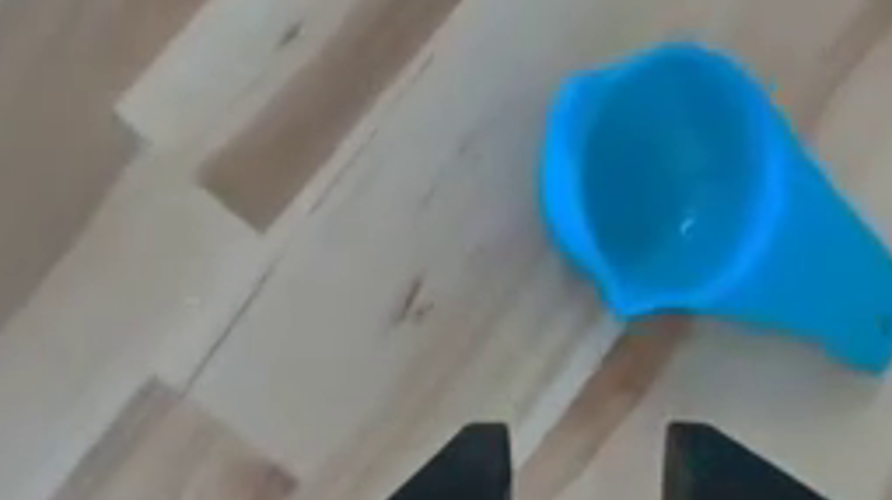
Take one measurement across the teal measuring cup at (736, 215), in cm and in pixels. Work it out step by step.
Real span ≈ 6.5 cm
Endpoints: (614, 310), (813, 156)
Span in pixels = sqrt((813 - 614)^2 + (310 - 156)^2) = 252 px
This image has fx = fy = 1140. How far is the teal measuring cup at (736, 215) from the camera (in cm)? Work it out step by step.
Depth = focal length * real span / span in pixels = 1140 * 6.5 / 252 = 29.4 cm
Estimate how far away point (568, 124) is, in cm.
26.4
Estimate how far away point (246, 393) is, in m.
0.267
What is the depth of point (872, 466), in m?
0.332
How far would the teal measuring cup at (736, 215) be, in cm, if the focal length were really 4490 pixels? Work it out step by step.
Depth = focal length * real span / span in pixels = 4490 * 6.5 / 252 = 115.8 cm
